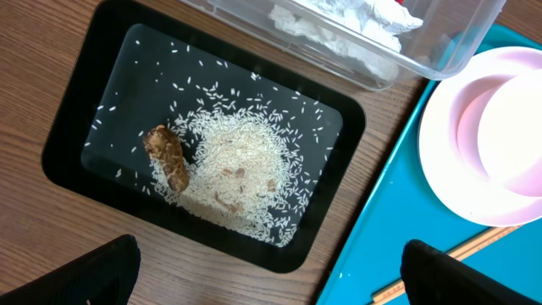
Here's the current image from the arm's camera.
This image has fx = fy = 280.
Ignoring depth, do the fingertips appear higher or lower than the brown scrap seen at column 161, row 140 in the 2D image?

Lower.

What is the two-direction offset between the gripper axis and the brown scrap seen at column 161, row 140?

Left 10.8 cm, down 3.5 cm.

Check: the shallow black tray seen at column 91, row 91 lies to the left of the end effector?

Yes.

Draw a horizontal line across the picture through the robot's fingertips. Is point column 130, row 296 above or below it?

Below.

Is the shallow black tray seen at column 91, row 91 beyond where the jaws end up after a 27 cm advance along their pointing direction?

No.

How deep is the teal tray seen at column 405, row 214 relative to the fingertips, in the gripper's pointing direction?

About 17.7 cm.

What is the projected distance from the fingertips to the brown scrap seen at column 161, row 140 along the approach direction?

About 17.6 cm.

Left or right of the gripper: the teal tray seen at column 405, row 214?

Right.

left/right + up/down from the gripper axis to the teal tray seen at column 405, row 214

Right 15.1 cm, down 12.6 cm.

